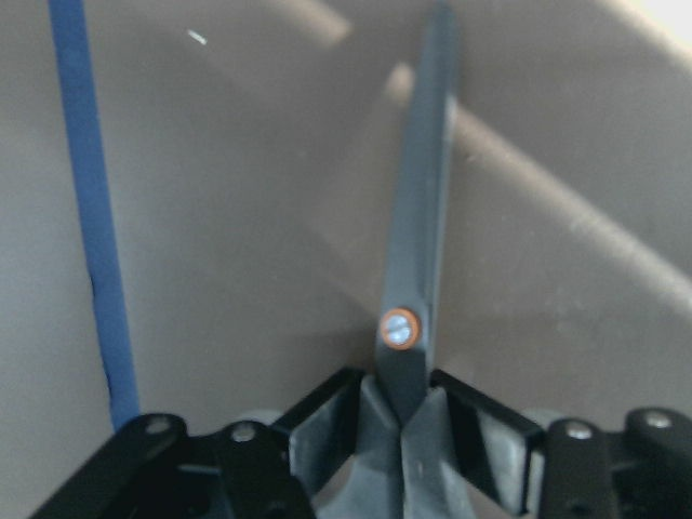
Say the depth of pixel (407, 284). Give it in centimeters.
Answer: ~12.5 centimeters.
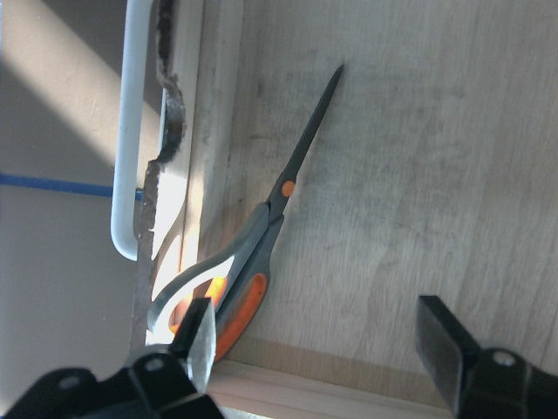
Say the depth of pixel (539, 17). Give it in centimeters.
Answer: ~22.1 centimeters.
